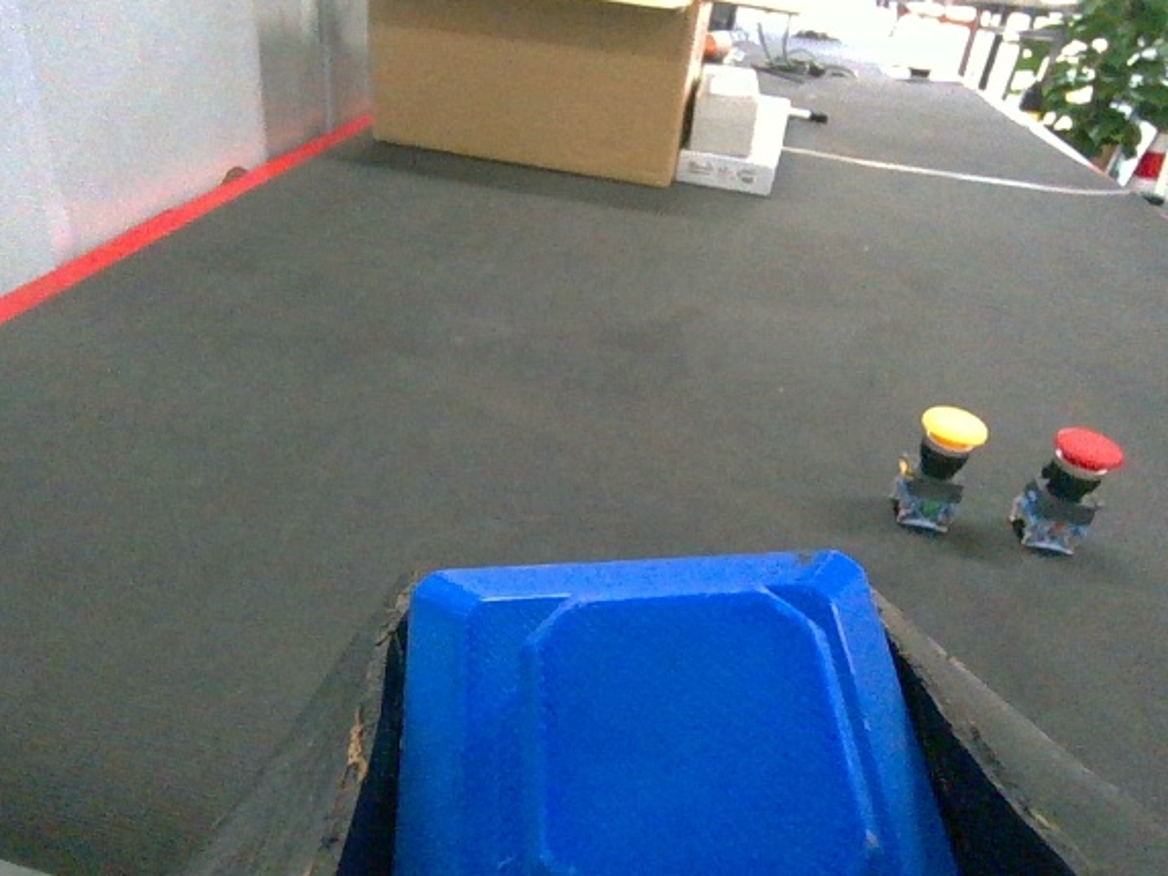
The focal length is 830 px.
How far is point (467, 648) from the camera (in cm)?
7.4
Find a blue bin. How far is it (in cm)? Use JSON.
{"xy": [626, 722], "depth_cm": 7.0}
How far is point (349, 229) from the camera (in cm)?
93.8
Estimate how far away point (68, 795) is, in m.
0.357
